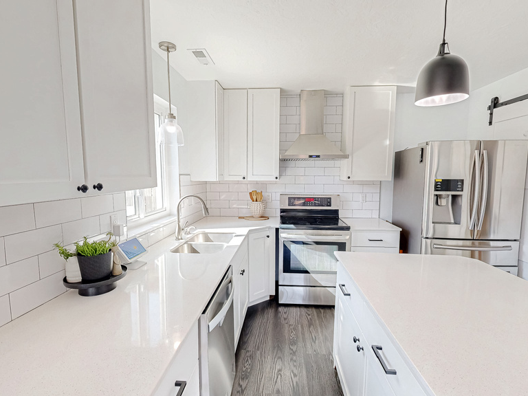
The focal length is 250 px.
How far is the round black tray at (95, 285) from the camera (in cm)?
106.9
